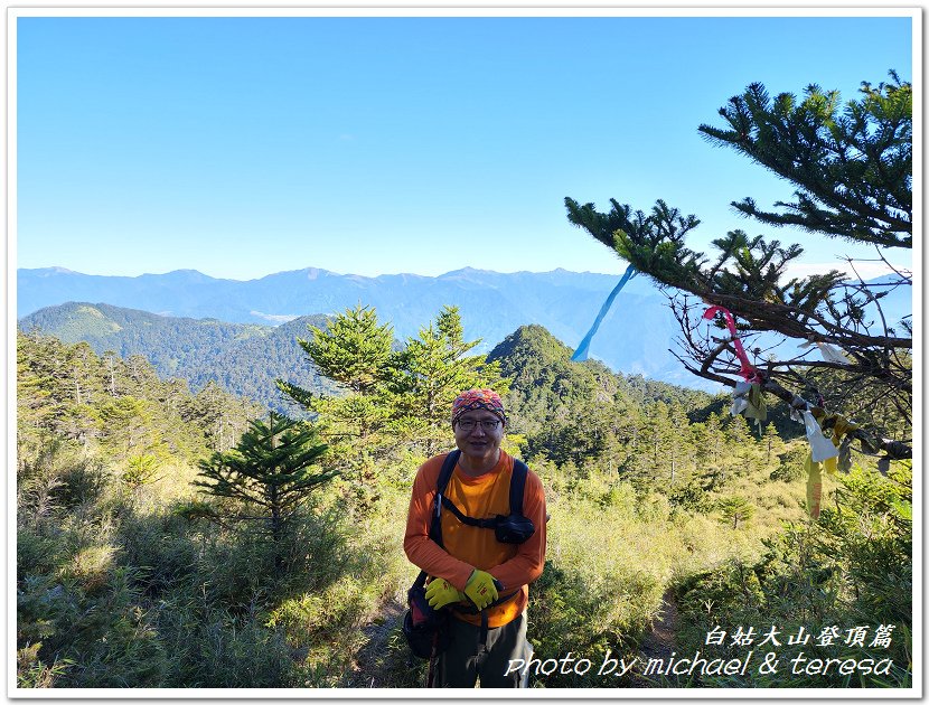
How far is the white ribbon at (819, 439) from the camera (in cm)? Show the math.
Edge pixels: (808, 409), (821, 463)
Physical size ~ 34.5 cm
Apparent size = sqrt((821 - 808)**2 + (463 - 409)**2) = 56 px
Focal length ~ 470 px
Depth = focal length * physical size / apparent size = 470 * 34.5 / 56 = 289.6 cm
